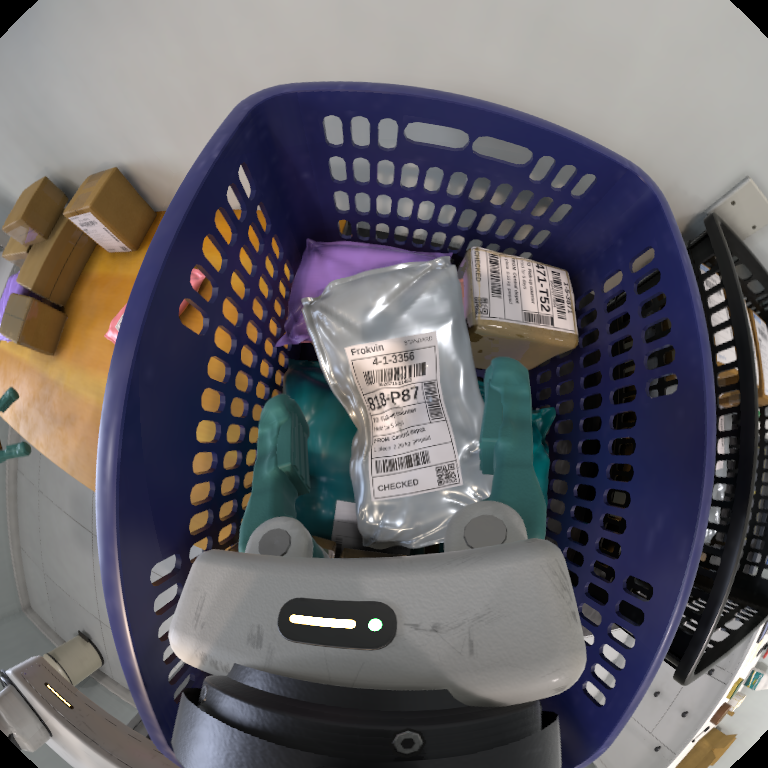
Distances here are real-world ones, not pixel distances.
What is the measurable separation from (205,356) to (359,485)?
0.511ft

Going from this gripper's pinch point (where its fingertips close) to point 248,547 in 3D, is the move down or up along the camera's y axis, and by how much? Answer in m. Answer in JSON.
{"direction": "down", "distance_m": 0.036}

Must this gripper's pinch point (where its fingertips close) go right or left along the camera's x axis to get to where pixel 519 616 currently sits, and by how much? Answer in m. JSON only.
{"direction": "right", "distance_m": 0.016}

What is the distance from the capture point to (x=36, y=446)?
13.09 inches

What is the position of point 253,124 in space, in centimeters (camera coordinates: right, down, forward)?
(-9.0, -18.0, 14.9)

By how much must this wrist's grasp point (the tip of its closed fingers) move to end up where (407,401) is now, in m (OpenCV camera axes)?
(0.017, 0.009, 0.133)

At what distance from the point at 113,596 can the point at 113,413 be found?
0.094 m

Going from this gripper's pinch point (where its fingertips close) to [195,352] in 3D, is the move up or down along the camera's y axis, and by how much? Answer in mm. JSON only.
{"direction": "up", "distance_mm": 24}

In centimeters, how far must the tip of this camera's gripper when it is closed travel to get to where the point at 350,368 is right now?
12.1

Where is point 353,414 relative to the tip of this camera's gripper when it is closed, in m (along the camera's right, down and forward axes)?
(-0.027, 0.019, 0.120)

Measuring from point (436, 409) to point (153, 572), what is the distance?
154.2 centimetres

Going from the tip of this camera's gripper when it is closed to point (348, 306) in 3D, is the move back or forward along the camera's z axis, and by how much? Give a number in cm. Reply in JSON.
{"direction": "forward", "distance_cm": 11.4}

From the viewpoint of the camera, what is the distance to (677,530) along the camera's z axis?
0.120 m

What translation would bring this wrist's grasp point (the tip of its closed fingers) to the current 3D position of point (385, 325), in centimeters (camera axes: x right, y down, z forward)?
(-0.2, -5.1, 11.6)

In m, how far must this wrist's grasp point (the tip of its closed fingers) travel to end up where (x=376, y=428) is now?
0.131

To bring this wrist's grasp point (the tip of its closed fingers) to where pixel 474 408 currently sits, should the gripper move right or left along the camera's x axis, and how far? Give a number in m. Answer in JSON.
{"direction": "right", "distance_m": 0.069}

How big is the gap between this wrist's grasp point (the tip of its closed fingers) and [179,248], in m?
0.130

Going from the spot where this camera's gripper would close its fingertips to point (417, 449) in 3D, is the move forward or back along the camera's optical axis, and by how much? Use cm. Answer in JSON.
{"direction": "forward", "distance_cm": 12.2}

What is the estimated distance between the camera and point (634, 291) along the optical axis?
191 millimetres

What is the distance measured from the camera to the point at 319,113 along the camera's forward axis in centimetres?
16.5
